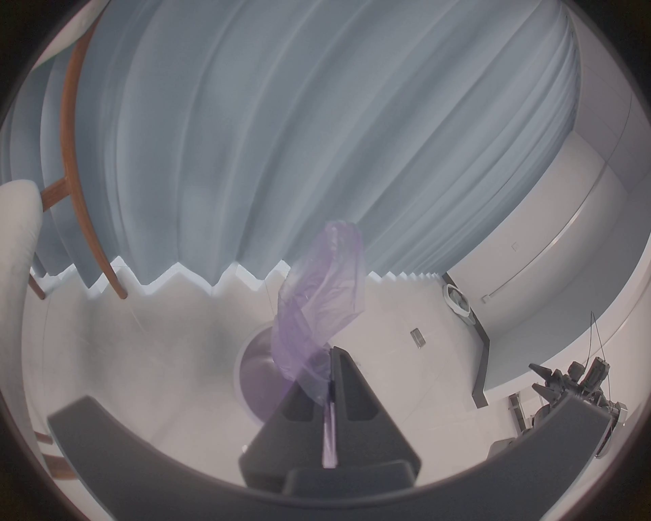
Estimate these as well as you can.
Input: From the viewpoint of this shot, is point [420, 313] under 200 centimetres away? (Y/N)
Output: Y
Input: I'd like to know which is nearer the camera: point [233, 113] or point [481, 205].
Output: point [233, 113]
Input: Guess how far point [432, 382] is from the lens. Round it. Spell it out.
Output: seventy-six centimetres
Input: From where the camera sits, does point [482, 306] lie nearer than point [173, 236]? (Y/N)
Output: N
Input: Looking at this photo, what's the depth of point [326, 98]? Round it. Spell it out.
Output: twenty-eight centimetres
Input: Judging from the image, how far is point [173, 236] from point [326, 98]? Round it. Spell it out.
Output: fifty-two centimetres
